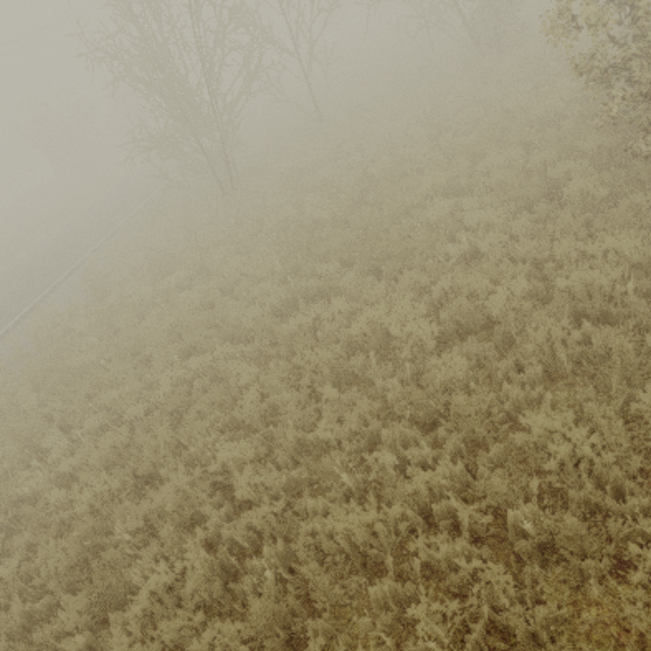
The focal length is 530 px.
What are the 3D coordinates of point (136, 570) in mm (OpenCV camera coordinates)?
(-2078, 2666, 5593)

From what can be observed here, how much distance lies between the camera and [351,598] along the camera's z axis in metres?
4.79

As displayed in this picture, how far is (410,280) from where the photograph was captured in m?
8.40

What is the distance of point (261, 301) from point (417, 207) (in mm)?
3773

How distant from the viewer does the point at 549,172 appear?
898cm

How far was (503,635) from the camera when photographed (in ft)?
13.5

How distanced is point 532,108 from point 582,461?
996cm

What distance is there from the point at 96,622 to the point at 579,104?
12451 millimetres

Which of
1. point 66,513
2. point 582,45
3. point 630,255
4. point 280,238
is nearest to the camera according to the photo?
point 630,255

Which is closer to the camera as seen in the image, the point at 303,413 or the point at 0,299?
the point at 303,413

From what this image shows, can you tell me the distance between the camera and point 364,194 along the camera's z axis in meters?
12.3

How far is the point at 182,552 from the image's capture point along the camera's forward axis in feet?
18.4

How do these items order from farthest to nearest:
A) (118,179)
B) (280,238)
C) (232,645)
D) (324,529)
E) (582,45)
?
(118,179), (582,45), (280,238), (324,529), (232,645)

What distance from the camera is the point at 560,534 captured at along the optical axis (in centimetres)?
419

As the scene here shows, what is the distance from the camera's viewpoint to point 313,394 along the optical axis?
284 inches

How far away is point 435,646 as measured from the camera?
390 centimetres

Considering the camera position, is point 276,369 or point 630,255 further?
point 276,369

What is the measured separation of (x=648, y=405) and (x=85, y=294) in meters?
15.1

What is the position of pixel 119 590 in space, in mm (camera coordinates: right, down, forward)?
(-2222, 2837, 5490)

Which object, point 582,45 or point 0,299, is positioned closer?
point 582,45

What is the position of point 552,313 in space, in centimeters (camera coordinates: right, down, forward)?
(255, -15, 629)
